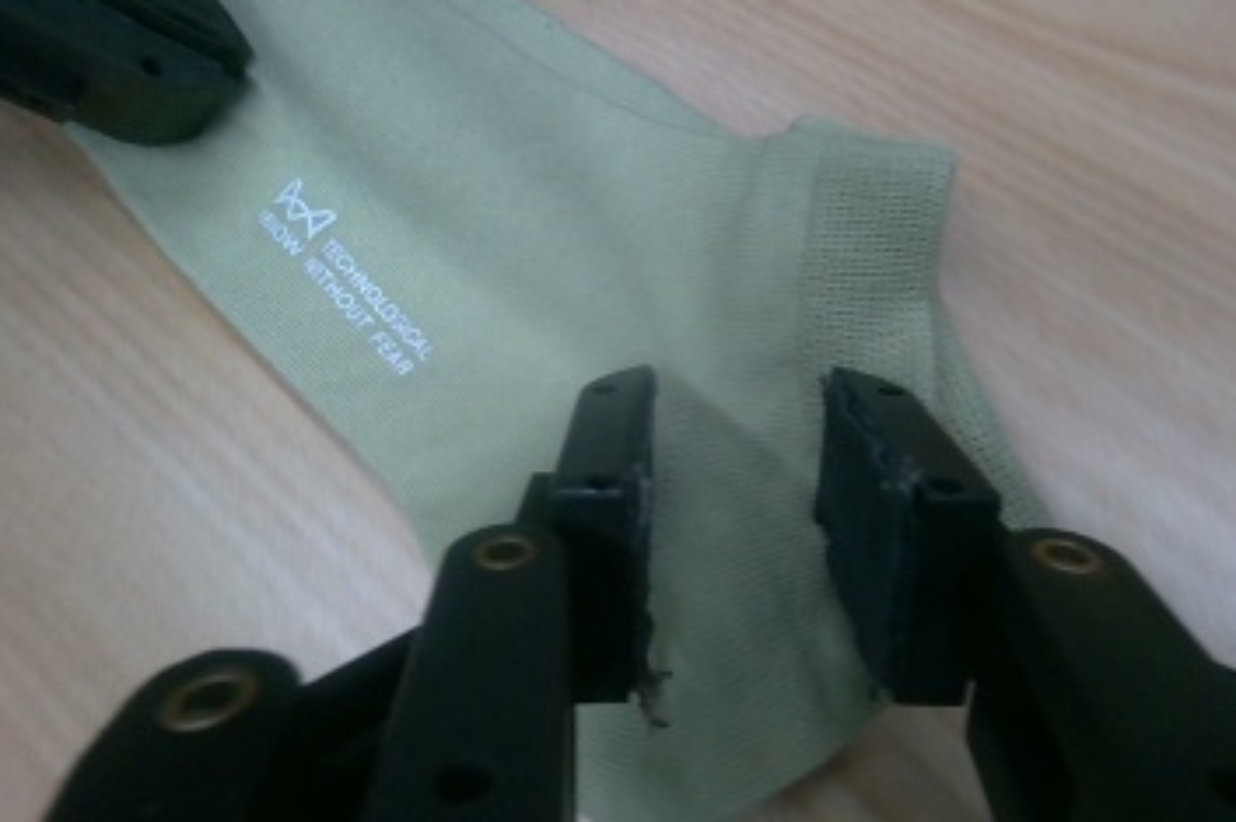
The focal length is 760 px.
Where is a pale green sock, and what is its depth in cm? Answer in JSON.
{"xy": [467, 222], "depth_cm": 13.0}
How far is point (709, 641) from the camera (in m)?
0.091
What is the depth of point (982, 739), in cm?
7.0
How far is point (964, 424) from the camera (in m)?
0.107
